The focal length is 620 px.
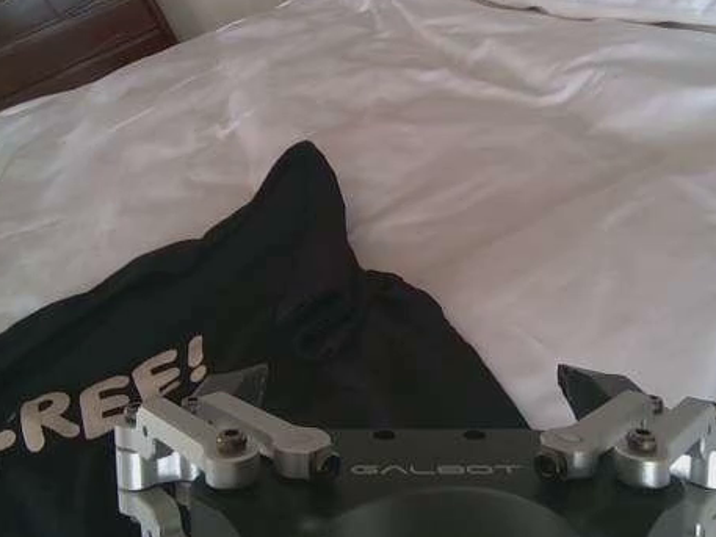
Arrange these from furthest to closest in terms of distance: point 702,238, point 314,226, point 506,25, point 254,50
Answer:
point 254,50, point 506,25, point 314,226, point 702,238

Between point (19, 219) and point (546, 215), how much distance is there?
26.77 inches

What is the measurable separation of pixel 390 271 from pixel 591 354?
0.175 m

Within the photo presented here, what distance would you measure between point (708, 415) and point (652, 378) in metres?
0.169

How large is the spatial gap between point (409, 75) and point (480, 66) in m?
0.089

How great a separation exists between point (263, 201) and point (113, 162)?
40.8 centimetres

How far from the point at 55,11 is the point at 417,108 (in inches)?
100.63

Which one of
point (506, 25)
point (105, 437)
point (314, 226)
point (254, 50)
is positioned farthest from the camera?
point (254, 50)

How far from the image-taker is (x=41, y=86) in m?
2.738

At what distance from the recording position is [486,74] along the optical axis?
68.0 centimetres

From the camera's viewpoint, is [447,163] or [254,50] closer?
[447,163]

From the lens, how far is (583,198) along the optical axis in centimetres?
43.3

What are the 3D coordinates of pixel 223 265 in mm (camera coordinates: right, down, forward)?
(-114, -3, 528)

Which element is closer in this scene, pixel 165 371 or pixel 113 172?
pixel 165 371

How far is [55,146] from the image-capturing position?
103.6cm

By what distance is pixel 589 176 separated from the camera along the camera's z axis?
0.456 m

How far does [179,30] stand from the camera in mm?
3220

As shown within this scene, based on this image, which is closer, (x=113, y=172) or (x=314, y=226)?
(x=314, y=226)

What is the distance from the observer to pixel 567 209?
431 millimetres

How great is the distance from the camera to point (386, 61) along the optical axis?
0.801 m

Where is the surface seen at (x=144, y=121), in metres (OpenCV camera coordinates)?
(-0.333, -0.232, 0.965)

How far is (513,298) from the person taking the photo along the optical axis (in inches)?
15.03

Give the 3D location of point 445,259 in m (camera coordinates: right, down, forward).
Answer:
(0.064, -0.007, 0.444)
